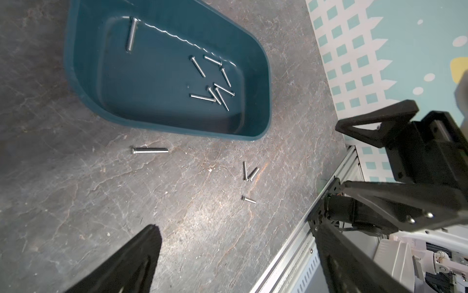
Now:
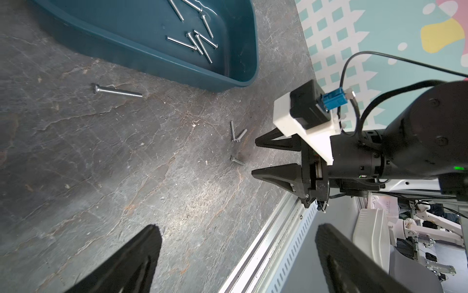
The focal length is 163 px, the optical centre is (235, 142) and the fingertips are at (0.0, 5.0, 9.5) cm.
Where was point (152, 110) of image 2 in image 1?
[175, 161]
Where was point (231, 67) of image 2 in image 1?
[246, 110]
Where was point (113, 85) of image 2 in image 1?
[146, 144]
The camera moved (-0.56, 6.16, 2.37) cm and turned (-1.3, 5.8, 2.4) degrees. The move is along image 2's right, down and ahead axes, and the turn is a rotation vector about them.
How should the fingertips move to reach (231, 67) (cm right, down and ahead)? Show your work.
In image 1: (246, 110)
Lens distortion: small
With the camera's turn undone = (246, 110) rotated by (1.3, -5.8, -2.4) degrees = (228, 106)
Disparity in y = 106 - 67 = 39 px
Pixels from centre = 106 - 142 = -36 px
Depth = (focal length · move down - pixels from centre · move ahead) / disparity = (163 · 6.16 - (-36) · 2.37) / 39 = (1004.08 - (-85.32)) / 39 = 1089.4 / 39 = 27.9 cm
Right of the camera ≈ -0.7 cm
Down from the camera ≈ -12.0 cm
Offset = (right, down, depth) - fingertips = (-0.7, -12.0, 27.9) - (0.0, 5.0, 9.5) = (-0.7, -17.0, 18.4) cm
Is that point where the fingertips would close? no
